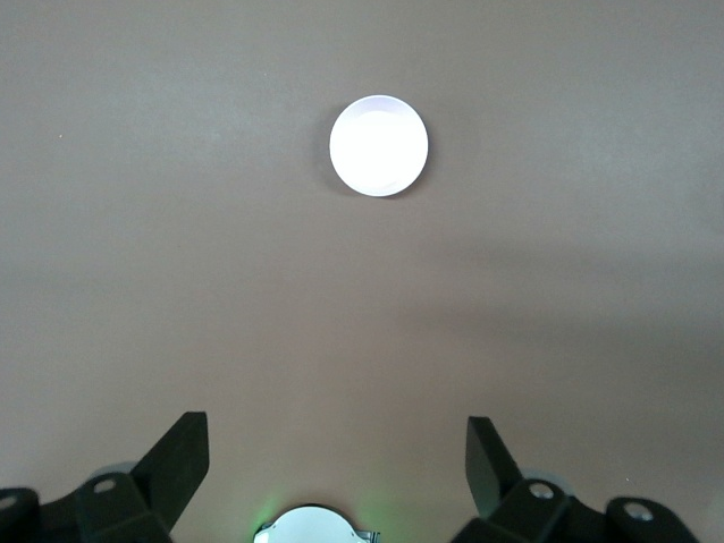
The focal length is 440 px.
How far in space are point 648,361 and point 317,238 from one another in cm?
51.1

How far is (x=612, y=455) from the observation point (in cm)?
66.3

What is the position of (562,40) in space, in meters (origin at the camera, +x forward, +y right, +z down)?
(0.548, 0.251, -0.291)

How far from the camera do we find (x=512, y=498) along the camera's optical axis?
0.106 meters

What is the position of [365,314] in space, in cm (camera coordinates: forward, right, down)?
(62.9, 0.6, 6.2)

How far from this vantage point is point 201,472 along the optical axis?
14.6cm

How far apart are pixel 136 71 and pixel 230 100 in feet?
0.412

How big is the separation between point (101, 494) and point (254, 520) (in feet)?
2.326

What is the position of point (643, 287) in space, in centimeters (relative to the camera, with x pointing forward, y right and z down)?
(60.9, 39.6, 2.2)

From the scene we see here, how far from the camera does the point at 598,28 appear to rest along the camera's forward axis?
544 mm

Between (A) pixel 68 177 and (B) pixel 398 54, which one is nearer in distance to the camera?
(B) pixel 398 54

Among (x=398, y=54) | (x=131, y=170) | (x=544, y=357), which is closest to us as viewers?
(x=398, y=54)

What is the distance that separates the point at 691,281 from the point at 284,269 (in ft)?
1.872

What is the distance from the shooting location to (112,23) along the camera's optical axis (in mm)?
556

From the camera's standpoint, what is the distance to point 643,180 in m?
0.580

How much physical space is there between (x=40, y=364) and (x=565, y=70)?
33.36 inches

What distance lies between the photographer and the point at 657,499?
2.216 ft

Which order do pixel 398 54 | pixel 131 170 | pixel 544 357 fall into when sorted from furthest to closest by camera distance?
pixel 544 357 > pixel 131 170 > pixel 398 54

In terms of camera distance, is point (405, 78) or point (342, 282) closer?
point (405, 78)

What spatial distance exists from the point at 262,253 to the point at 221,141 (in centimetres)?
15.8

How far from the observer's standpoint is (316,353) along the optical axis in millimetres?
643

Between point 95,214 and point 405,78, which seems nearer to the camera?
point 405,78

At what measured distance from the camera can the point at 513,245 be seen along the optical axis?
1.978ft
